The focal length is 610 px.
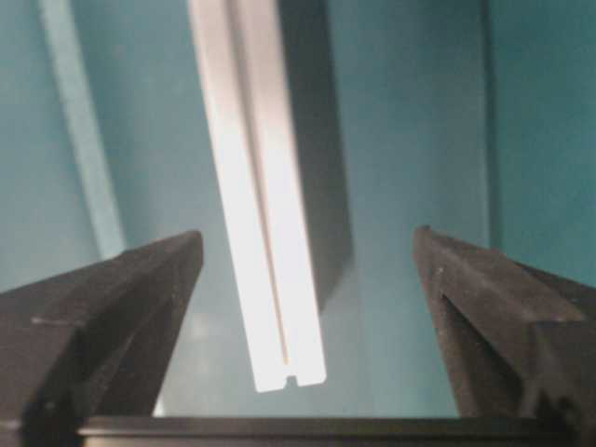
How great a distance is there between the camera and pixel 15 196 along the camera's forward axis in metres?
0.281

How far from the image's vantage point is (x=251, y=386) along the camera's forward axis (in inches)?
12.40

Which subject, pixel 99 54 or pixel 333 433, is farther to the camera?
pixel 99 54

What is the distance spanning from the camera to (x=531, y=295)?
0.338 ft

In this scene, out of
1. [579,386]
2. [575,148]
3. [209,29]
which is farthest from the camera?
[575,148]

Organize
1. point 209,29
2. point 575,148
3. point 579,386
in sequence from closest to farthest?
point 579,386
point 209,29
point 575,148

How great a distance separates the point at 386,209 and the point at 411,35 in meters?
0.078

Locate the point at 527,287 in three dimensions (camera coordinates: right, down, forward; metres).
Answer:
(0.041, 0.010, 0.107)

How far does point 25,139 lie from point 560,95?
0.241 meters

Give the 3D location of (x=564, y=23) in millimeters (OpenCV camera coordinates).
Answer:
(117, -90, 261)

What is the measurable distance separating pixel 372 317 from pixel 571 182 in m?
0.114

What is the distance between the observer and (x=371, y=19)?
0.259 metres

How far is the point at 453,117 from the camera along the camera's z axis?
0.273 metres

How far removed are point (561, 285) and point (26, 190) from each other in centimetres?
24.5

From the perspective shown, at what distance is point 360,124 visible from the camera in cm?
27.3

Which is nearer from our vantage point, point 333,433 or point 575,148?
point 333,433

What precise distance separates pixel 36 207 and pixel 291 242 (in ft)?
0.409

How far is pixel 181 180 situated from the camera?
28.0cm

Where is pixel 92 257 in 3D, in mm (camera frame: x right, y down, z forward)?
(-97, 12, 291)

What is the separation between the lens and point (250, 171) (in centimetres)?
23.7

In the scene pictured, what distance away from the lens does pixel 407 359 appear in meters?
0.313

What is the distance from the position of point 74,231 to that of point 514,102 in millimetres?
211

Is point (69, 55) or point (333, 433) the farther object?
point (69, 55)
